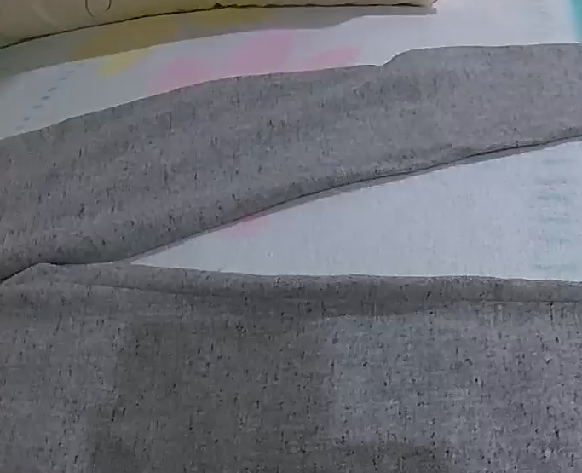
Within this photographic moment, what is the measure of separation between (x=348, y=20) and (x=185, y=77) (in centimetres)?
18.2

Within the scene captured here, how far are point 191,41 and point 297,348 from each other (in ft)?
1.50

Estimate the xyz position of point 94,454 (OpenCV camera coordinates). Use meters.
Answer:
(-0.100, 0.102, 0.290)

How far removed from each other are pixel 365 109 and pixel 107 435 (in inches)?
11.72

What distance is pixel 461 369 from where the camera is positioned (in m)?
0.28

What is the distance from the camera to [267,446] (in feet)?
0.90

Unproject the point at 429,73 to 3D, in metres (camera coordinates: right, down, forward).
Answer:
(0.110, -0.139, 0.513)

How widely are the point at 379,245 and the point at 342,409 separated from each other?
0.11 m

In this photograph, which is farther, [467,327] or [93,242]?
[93,242]

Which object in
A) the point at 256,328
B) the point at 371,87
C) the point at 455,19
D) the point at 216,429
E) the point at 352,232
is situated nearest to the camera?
the point at 216,429

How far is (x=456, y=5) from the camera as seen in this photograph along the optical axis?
0.66 m

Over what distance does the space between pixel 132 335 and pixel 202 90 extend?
25.6 centimetres

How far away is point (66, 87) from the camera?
634 millimetres

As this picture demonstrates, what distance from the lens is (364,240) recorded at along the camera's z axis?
1.197ft

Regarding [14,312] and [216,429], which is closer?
[216,429]

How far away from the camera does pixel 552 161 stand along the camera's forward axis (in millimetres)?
403

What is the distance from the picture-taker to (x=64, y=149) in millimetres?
502

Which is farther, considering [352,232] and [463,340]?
[352,232]

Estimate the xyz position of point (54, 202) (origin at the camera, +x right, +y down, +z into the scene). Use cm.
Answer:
(-16.9, -2.9, 43.6)

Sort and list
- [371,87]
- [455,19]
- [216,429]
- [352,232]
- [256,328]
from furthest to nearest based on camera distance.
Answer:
[455,19], [371,87], [352,232], [256,328], [216,429]

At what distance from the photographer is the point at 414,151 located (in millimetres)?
425

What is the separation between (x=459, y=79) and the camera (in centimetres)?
50.6

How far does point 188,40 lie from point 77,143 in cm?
22.2
